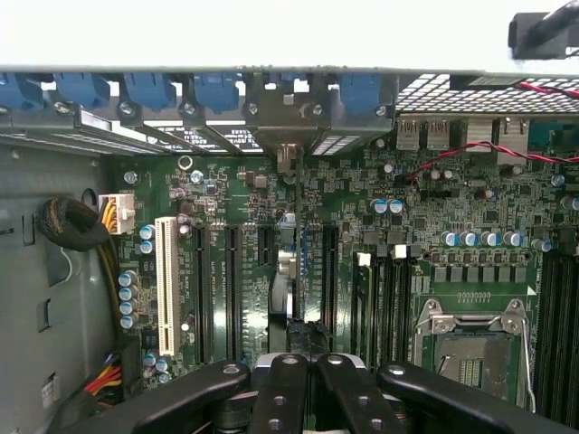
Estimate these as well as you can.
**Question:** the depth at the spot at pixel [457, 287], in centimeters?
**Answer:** 23.1 cm

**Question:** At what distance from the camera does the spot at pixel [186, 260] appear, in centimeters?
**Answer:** 22.8 cm

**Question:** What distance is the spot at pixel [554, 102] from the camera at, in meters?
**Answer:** 0.164 m

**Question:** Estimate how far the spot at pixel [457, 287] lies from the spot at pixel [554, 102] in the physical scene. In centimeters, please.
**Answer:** 12.0 cm

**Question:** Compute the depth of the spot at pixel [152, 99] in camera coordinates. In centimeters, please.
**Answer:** 10.3 cm

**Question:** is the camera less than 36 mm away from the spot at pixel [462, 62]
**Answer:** no

